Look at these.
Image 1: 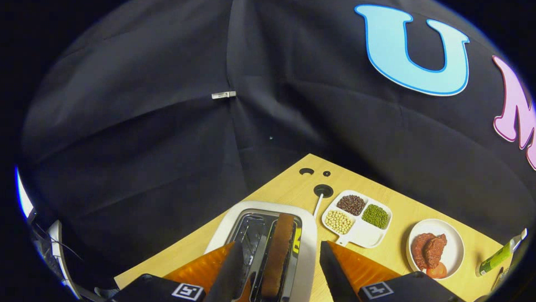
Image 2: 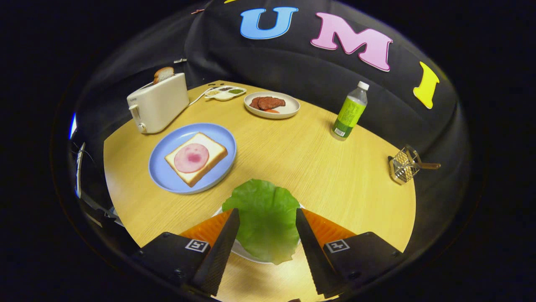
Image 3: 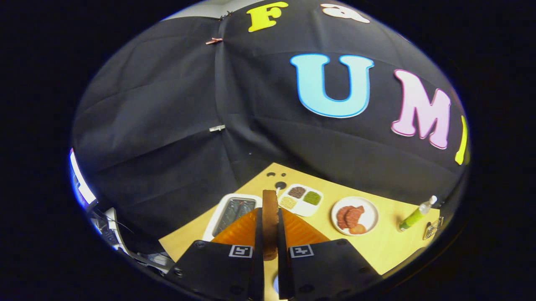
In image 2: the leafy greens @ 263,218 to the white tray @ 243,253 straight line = 7 cm
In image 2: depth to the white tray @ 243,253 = 14 cm
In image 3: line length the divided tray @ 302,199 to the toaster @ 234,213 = 29 cm
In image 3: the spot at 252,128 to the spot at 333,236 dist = 75 cm
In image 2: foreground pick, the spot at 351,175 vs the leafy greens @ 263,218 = the leafy greens @ 263,218
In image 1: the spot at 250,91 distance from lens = 71 cm
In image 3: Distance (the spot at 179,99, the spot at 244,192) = 67 cm
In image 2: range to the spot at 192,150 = 25 cm
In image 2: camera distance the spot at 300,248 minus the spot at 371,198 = -7 cm
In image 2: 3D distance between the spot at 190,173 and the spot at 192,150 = 6 cm
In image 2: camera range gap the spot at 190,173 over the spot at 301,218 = 9 cm
